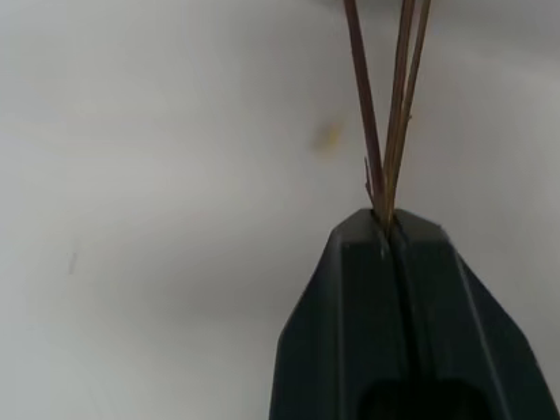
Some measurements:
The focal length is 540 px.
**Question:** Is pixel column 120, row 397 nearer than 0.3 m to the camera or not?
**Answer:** yes

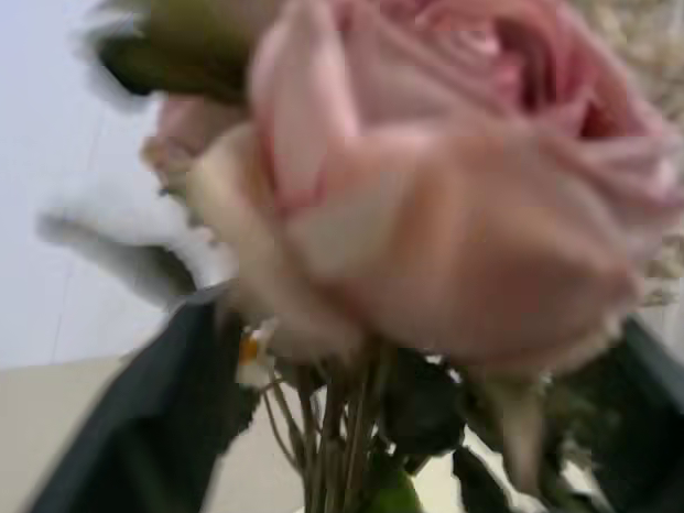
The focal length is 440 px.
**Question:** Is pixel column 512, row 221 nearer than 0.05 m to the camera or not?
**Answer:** no

